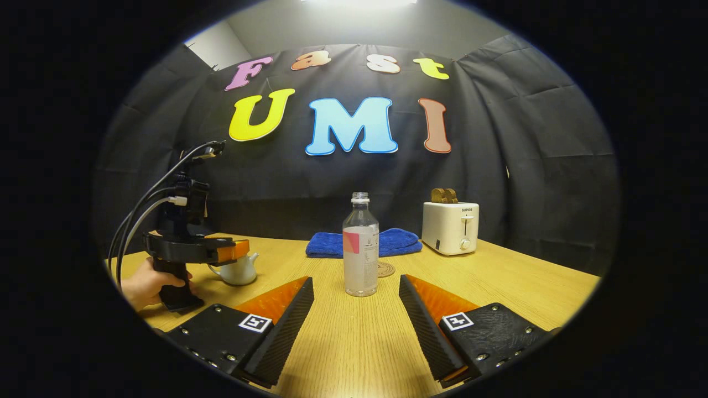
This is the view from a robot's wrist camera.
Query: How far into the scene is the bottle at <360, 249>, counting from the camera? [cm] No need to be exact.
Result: 25
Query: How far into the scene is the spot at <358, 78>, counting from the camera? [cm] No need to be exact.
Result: 65
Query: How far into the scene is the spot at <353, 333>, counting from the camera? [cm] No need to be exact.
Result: 16
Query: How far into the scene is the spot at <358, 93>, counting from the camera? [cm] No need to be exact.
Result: 65
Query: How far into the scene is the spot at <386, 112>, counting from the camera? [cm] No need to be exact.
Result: 66
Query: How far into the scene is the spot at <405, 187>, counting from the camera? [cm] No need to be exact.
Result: 66
